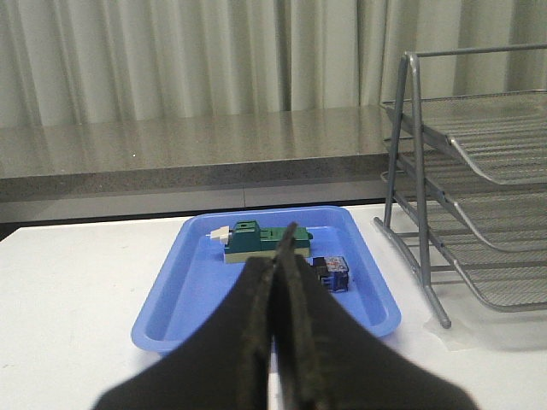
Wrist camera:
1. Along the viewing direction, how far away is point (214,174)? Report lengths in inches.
Around 29.4 inches.
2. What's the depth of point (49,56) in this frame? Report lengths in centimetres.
It's 124.1 centimetres away.
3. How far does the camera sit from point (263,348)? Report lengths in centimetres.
Approximately 8.1 centimetres.
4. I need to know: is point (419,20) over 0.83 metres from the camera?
Yes.
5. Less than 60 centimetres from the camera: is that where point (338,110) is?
No.
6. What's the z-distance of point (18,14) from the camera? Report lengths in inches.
Somewhere near 47.0 inches.
